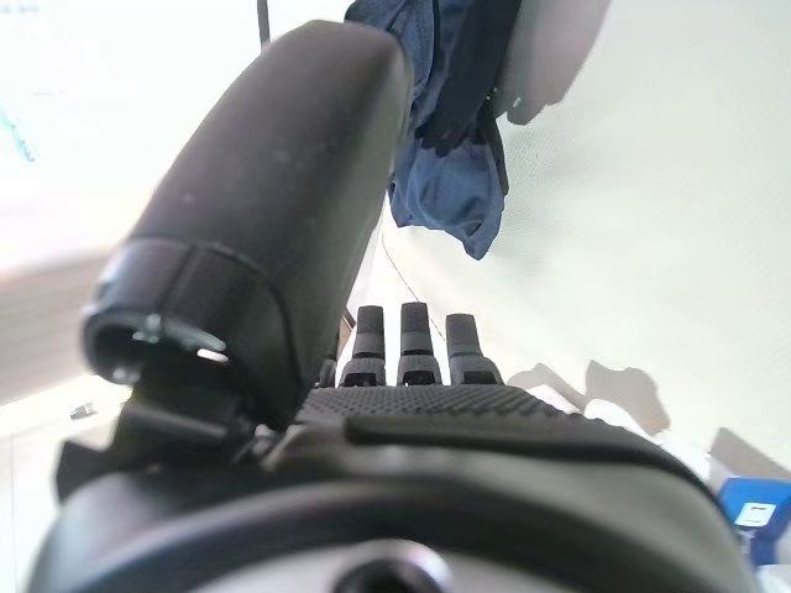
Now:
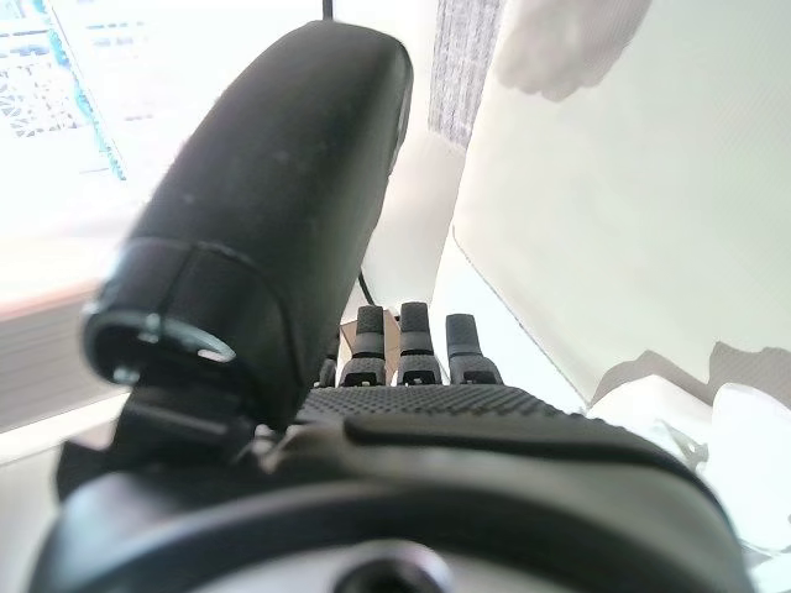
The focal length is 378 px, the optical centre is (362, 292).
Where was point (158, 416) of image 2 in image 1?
on the gripper
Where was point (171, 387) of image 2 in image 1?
on the gripper
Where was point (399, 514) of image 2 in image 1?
on the gripper
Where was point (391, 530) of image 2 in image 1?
on the gripper
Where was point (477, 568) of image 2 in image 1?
on the gripper
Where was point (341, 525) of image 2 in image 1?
on the gripper
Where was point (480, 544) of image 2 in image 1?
on the gripper
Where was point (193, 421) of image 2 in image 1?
on the gripper
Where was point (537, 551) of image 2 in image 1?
on the gripper
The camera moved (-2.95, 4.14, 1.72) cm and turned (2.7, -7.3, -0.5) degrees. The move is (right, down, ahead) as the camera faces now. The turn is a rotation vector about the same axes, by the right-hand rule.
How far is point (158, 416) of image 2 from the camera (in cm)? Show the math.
Same point in image 1: it moves with the camera, so can't triangulate
Depth by eye ~ 5.2 cm
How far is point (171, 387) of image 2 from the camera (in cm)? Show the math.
Same point in image 1: it moves with the camera, so can't triangulate
Depth by eye ~ 5.4 cm
